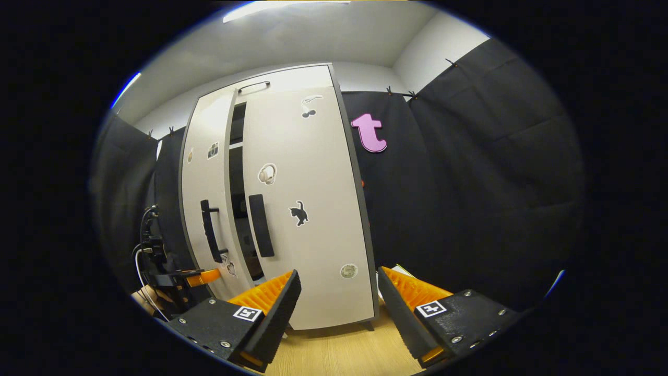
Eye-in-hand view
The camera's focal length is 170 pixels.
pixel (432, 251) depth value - 0.82 metres
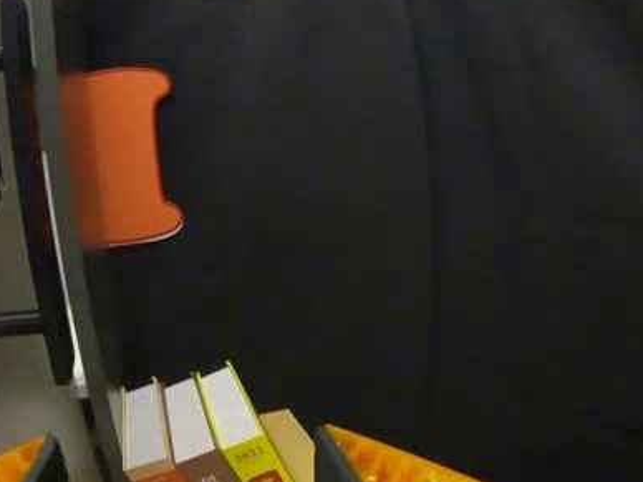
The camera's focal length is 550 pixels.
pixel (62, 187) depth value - 0.33 metres
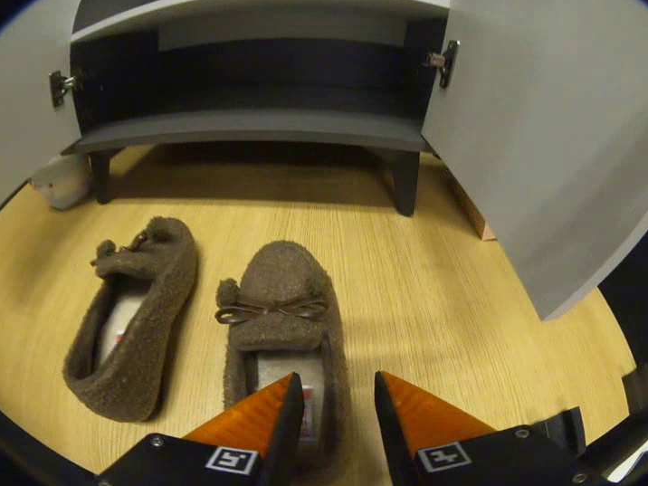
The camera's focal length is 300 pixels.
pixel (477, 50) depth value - 0.16 metres
